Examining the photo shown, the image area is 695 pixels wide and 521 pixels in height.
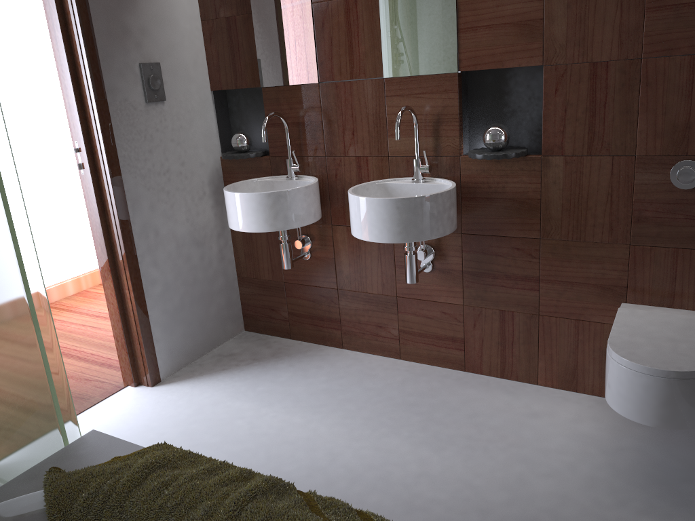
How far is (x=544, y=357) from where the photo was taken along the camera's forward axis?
2.45 meters

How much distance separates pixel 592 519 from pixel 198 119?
2307mm

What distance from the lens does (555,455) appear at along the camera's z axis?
2059 mm

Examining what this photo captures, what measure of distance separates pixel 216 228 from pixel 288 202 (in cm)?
71

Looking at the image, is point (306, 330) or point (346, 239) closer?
point (346, 239)

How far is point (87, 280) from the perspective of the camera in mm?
4207

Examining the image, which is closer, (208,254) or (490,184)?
(490,184)

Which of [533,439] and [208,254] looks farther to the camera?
[208,254]

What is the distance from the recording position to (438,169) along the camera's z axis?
2442 millimetres

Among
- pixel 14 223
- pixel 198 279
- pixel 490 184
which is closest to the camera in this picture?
pixel 14 223

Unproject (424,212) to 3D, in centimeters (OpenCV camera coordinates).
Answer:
(28, -17, 215)

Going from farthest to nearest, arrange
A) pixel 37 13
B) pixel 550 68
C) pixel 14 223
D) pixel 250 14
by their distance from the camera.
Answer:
pixel 37 13, pixel 250 14, pixel 550 68, pixel 14 223

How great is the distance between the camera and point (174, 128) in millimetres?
2748

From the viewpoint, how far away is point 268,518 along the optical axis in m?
1.14

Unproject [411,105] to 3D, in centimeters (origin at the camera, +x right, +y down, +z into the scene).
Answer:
(26, -62, 242)

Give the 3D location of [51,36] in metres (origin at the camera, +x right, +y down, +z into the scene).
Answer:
(-1.17, -0.88, 2.37)

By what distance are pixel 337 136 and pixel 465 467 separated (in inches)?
57.2

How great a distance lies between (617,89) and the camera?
2.03 m

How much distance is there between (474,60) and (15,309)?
173cm

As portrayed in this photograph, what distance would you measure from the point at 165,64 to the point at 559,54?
1657 mm

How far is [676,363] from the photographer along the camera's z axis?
67.8 inches

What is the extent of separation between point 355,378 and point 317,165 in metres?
0.98

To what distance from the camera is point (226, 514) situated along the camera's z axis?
1152 mm
